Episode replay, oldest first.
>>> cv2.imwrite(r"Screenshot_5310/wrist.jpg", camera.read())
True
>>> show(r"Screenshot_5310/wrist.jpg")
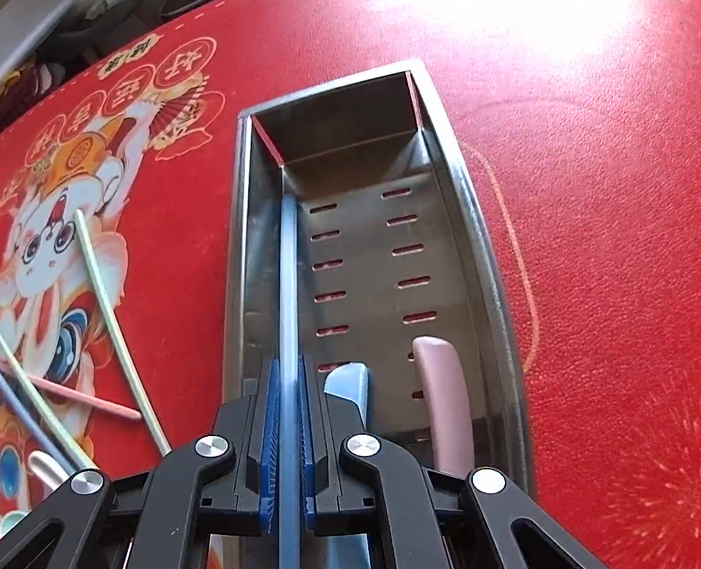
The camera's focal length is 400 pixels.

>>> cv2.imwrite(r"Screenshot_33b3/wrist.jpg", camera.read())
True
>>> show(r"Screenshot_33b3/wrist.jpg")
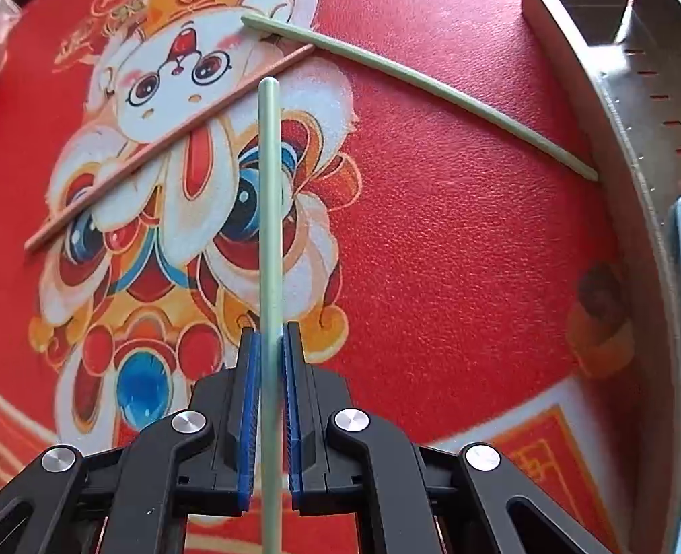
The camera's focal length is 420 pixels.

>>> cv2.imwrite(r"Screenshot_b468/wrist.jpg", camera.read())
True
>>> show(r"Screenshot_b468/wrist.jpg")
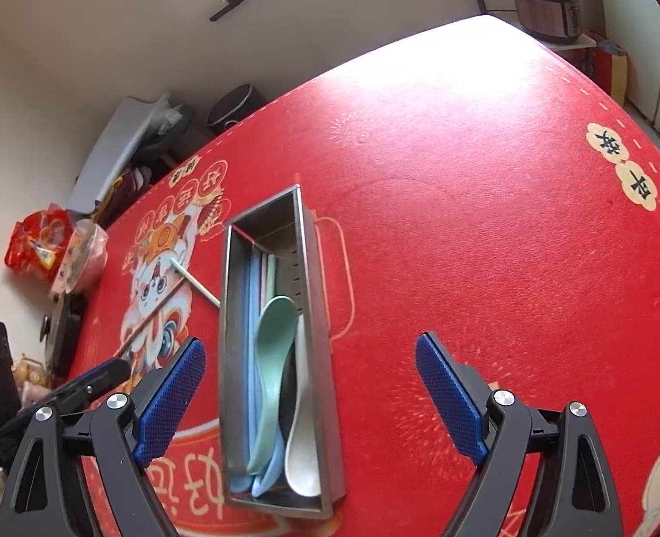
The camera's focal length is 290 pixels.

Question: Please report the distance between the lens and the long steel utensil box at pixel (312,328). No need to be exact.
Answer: 207 mm

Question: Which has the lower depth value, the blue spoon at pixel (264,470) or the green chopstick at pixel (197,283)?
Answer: the blue spoon

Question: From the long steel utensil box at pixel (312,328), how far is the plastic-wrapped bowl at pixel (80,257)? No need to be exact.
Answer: 724 mm

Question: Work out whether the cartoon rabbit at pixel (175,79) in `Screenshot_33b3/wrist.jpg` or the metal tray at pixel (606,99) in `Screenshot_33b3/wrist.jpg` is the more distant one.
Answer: the cartoon rabbit

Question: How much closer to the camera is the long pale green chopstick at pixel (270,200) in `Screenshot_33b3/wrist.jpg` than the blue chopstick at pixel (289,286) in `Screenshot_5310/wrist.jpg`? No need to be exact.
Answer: 30 mm

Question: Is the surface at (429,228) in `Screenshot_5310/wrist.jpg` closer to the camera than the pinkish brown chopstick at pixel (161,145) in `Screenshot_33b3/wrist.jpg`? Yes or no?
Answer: yes

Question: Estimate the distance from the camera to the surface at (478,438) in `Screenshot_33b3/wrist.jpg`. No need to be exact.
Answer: 143 mm

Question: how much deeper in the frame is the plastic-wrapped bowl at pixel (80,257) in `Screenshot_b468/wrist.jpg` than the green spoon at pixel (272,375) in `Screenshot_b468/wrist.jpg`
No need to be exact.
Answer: 338 mm

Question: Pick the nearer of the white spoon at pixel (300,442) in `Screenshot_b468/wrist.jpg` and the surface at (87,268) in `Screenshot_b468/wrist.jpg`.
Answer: the white spoon at pixel (300,442) in `Screenshot_b468/wrist.jpg`

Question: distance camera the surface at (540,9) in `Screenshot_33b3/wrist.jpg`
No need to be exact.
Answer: 154 mm

